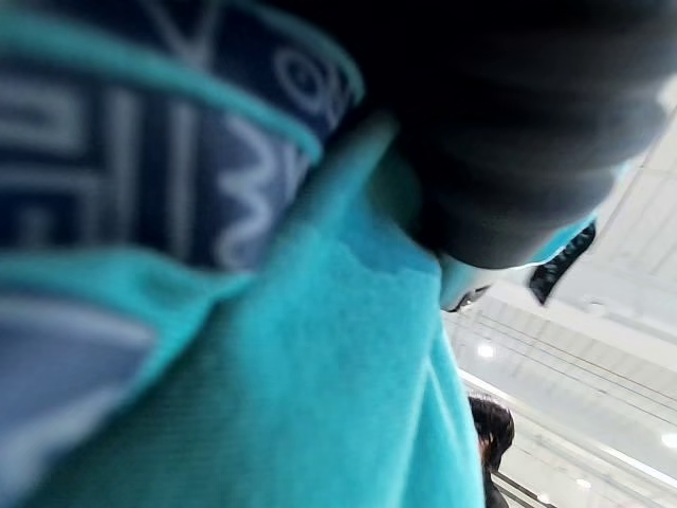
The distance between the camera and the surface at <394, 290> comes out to 6.7 cm.
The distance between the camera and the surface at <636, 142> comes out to 6.8 cm.
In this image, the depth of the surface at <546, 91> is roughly 6.0 cm.
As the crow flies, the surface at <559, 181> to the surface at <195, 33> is 8.2 cm.
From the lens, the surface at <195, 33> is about 5.9 cm away.
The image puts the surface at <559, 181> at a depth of 7.5 cm.
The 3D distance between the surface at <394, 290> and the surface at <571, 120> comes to 4.9 cm.
